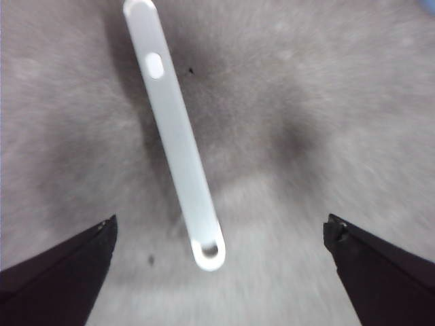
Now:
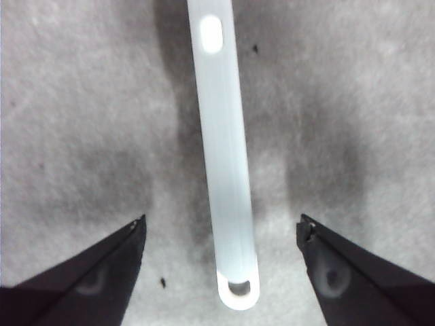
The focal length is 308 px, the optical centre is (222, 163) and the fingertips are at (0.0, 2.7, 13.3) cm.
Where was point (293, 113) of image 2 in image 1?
[227, 112]
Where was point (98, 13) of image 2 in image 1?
[67, 62]
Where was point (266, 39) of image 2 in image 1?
[197, 62]
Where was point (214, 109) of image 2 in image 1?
[166, 118]
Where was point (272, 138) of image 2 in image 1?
[216, 133]
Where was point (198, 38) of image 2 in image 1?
[146, 70]
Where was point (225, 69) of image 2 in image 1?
[169, 88]
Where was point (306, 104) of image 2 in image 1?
[235, 104]
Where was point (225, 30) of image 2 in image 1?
[164, 60]
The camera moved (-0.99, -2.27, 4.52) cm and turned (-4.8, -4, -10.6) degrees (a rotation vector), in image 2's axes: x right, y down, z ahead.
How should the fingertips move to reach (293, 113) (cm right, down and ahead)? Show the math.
Match in image 1: (227, 112)
Lens distortion: small
With the camera's turn undone = (227, 112) rotated by (4.8, 4, 10.6) degrees = (261, 89)
Disparity in x = 261 − 293 = -32 px
Pixels from centre = 261 − 222 = 39 px
Depth = (focal length × move right − pixels from centre × move ahead) ÷ disparity = (308 × (-0.99) − 39 × 4.52) ÷ (-32) = (-304.92 − 176.28) ÷ (-32) = -481.2 ÷ (-32) = 15.0 cm
Right of the camera = (x − centre x) × depth ÷ focal length = (293 − 222) × 15.0 ÷ 308 = 3.5 cm
Down from the camera = (y − centre y) × depth ÷ focal length = (113 − 163) × 15.0 ÷ 308 = -2.4 cm
Offset = (right, down, depth) − fingertips = (3.5, -2.4, 15.0) − (0.0, 2.7, 13.3) = (3.5, -5.1, 1.7) cm
If I closed now, would that point be between the fingertips? no
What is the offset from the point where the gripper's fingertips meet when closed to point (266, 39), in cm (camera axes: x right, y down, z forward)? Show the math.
Match in image 1: (197, 62)
Lens distortion: small
With the camera's turn undone = (197, 62) rotated by (4.8, 4, 10.6) degrees = (240, 32)
Disparity in x = 240 − 266 = -26 px
Pixels from centre = 240 − 222 = 18 px
Depth = (focal length × move right − pixels from centre × move ahead) ÷ disparity = (308 × (-0.99) − 18 × 4.52) ÷ (-26) = (-304.92 − 81.36) ÷ (-26) = -386.28 ÷ (-26) = 14.9 cm
Right of the camera = (x − centre x) × depth ÷ focal length = (266 − 222) × 14.9 ÷ 308 = 2.1 cm
Down from the camera = (y − centre y) × depth ÷ focal length = (39 − 163) × 14.9 ÷ 308 = -6.0 cm
Offset = (right, down, depth) − fingertips = (2.1, -6.0, 14.9) − (0.0, 2.7, 13.3) = (2.1, -8.7, 1.6) cm
If I closed now, would that point be between the fingertips? no
